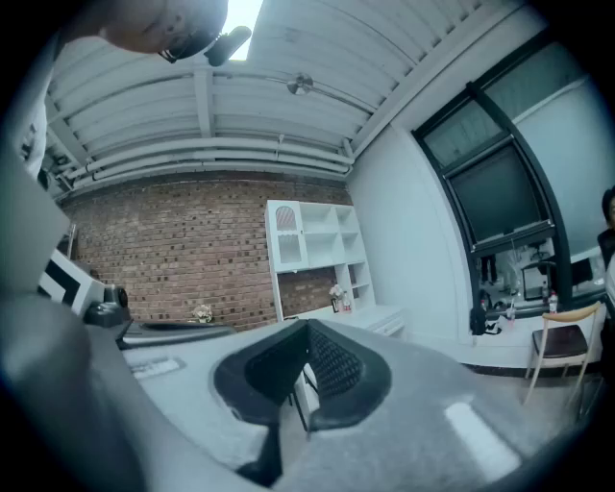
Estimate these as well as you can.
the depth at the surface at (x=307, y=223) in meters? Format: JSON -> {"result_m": 1.69}
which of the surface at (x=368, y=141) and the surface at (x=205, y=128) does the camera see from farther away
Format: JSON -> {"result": "surface at (x=368, y=141)"}
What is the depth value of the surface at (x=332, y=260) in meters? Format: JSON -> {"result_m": 1.65}
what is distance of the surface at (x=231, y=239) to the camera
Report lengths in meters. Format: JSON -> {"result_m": 1.38}
